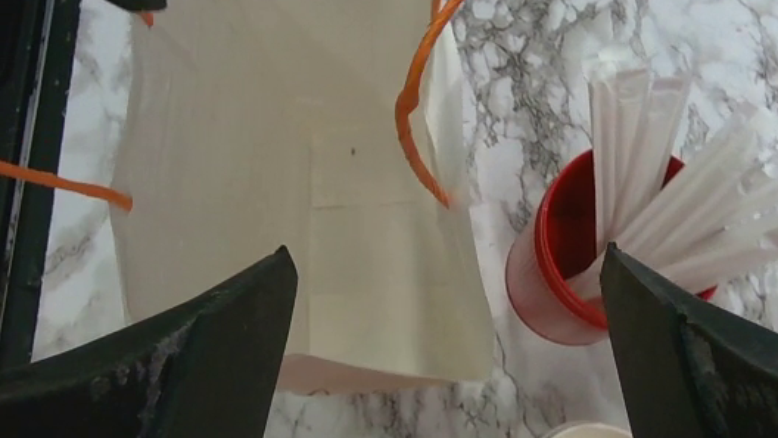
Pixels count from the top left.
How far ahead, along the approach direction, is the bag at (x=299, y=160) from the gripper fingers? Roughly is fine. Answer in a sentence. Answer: Along the gripper's pointing direction, the bag at (x=299, y=160) lies ahead of the fingertips by 9 inches.
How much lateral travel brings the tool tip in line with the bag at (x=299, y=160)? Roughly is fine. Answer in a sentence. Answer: Taken left-right from the claw, the bag at (x=299, y=160) is located 5 inches to the left.
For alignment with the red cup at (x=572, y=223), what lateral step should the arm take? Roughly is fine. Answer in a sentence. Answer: The TCP must translate sideways to align with the red cup at (x=572, y=223), by 3 inches to the right.
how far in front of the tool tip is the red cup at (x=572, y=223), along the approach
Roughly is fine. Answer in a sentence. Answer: The along-axis distance from the fingertips to the red cup at (x=572, y=223) works out to 7 inches.
